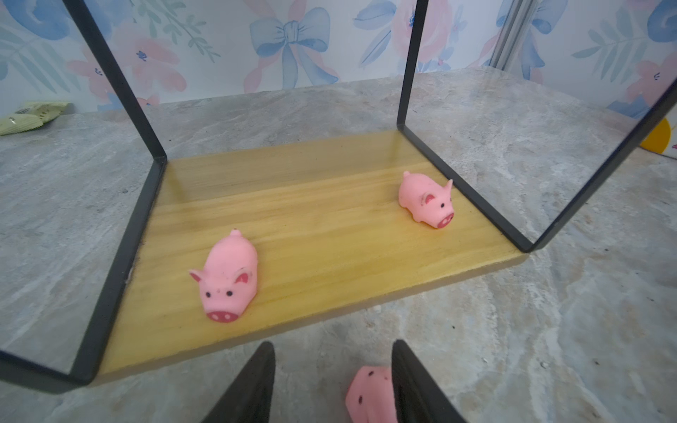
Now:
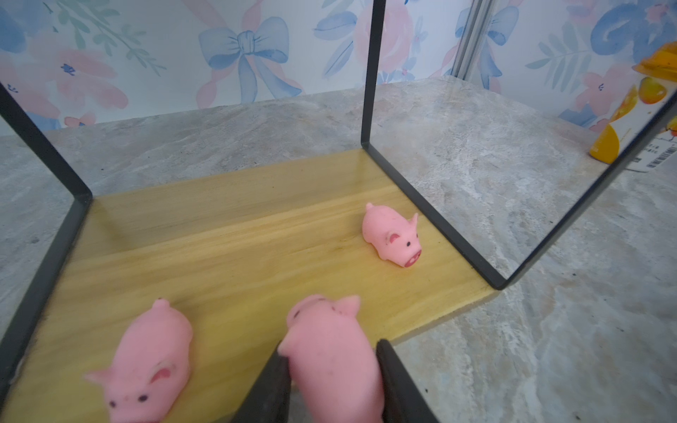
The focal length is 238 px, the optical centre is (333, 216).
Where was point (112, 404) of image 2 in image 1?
[208, 294]
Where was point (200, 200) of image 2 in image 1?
[254, 166]
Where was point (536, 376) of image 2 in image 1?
[558, 327]
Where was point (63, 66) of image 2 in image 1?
[138, 52]
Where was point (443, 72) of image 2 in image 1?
[481, 62]
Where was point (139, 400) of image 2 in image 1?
[227, 294]
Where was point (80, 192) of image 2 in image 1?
[158, 155]
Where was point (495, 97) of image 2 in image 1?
[536, 87]
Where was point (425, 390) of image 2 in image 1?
[452, 327]
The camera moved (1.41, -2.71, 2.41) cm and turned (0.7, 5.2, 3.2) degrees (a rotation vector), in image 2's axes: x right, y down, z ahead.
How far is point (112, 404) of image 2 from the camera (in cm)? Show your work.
Match in image 1: (208, 294)
Lens distortion: small, but non-square pixels can throw off triangulation
Depth ≈ 9.8 cm
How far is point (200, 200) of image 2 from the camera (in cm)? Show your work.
Match in image 1: (254, 166)
Lens distortion: small
With the camera's turn undone = (254, 166) rotated by (-0.7, -5.2, -3.2) degrees = (227, 173)
Disparity in x = 227 − 200 = 27 px
Pixels from centre = 227 − 333 = -106 px
Depth = (focal length × move right − pixels from centre × move ahead) ÷ disparity = (238 × 1.41 − (-106) × 2.41) ÷ 27 = (335.58 − (-255.46)) ÷ 27 = 591.04 ÷ 27 = 21.9 cm
